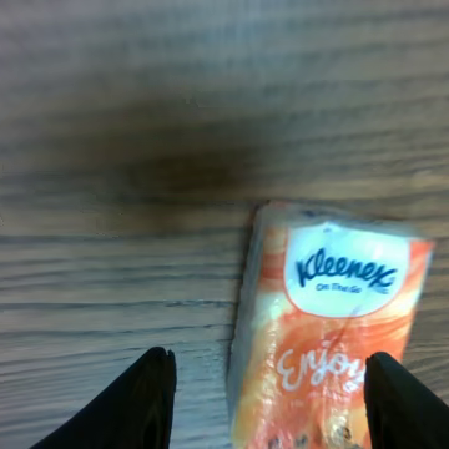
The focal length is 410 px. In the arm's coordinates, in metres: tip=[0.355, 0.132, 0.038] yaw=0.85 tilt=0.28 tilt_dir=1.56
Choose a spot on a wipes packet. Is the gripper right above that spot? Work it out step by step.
Wipes packet: at (337, 266)
Spot straight below the gripper: (264, 330)
Error right in the picture ≈ 0.020 m
Error up in the picture ≈ 0.018 m
Picture right, in the arm's axes = (cos(yaw), sin(yaw)) = (cos(0.85), sin(0.85)) = (0.660, 0.751)
Picture up, in the arm's axes = (-sin(yaw), cos(yaw)) = (-0.751, 0.660)
Move = error right × picture right + error up × picture up = 0.020 × (0.660, 0.751) + 0.018 × (-0.751, 0.660) = (0.000, 0.027) m
Target = tip + move = (0.355, 0.132) + (0.000, 0.027) = (0.355, 0.159) m
Length of the move = √(0.000² + 0.027²) = 0.027 m
Lined up (within 0.02 m)? 0.027 ≥ 0.02, so no
